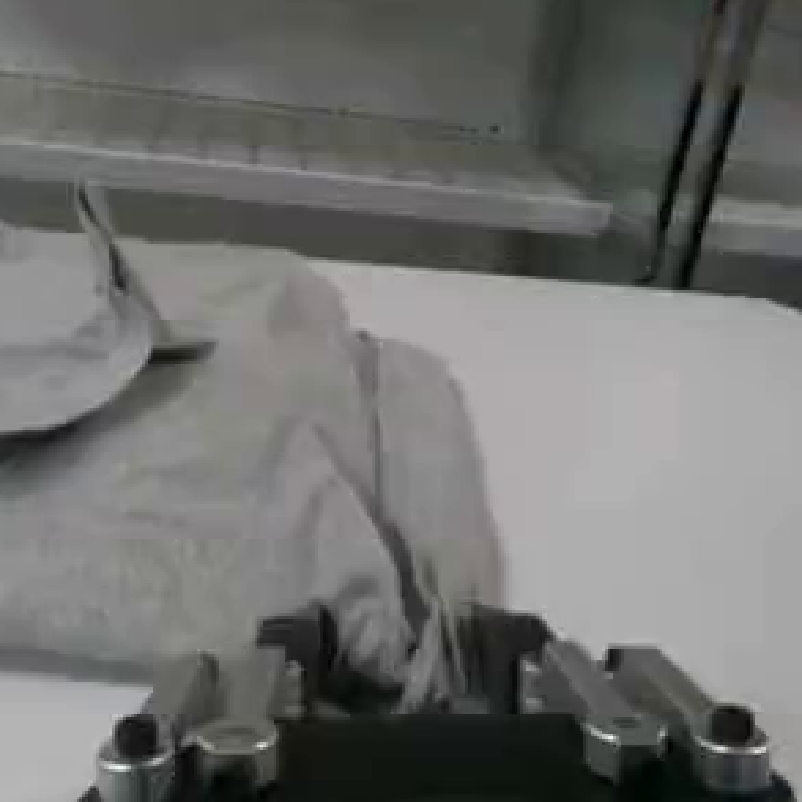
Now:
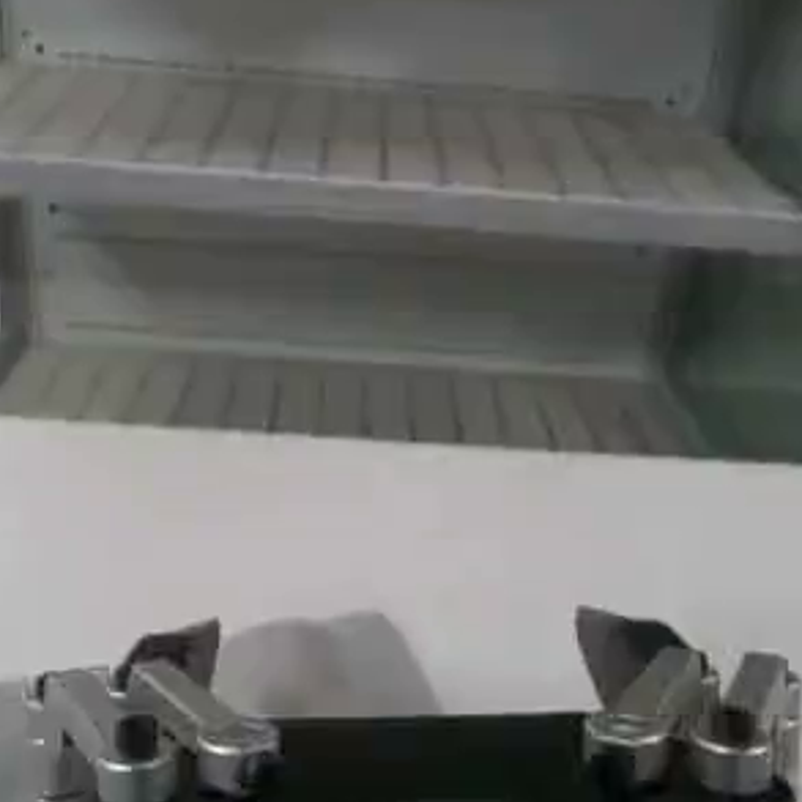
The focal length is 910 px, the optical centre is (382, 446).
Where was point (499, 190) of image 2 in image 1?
[349, 177]
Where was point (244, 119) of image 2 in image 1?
[133, 121]
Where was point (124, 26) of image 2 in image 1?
[21, 44]
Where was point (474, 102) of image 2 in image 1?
[330, 121]
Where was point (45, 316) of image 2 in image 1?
out of view
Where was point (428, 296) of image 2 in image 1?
hidden
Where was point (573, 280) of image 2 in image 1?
hidden
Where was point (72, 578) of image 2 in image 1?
[50, 293]
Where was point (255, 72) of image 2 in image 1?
[140, 90]
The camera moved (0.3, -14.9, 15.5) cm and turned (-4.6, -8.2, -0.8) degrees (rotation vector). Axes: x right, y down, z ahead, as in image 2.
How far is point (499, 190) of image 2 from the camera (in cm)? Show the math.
Same point in image 1: (349, 177)
Lens distortion: small
With the camera's turn undone = (349, 177) rotated by (4.6, 8.2, 0.8) degrees = (485, 94)
Disparity in y = 94 - 190 = -96 px
Pixels from centre = 94 - 446 = -352 px
Depth = (focal length * move down - pixels from centre * move ahead) / disparity = (910 * (-14.9) - (-352) * 15.5) / (-96) = (-13559 - (-5456)) / (-96) = -8103 / (-96) = 84.4 cm
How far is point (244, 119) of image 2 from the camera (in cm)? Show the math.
Same point in image 1: (133, 121)
Lens distortion: small
With the camera's turn undone = (133, 121) rotated by (4.6, 8.2, 0.8) degrees = (268, 44)
Disparity in y = 44 - 119 = -75 px
Pixels from centre = 44 - 446 = -402 px
Depth = (focal length * move down - pixels from centre * move ahead) / disparity = (910 * (-14.9) - (-402) * 15.5) / (-75) = (-13559 - (-6231)) / (-75) = -7328 / (-75) = 97.7 cm
